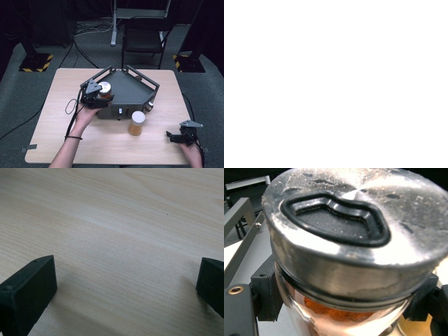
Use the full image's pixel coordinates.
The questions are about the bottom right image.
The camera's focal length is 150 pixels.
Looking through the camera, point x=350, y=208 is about 6 cm away.
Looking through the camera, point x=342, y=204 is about 6 cm away.
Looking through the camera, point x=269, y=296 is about 7 cm away.
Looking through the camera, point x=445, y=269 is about 35 cm away.
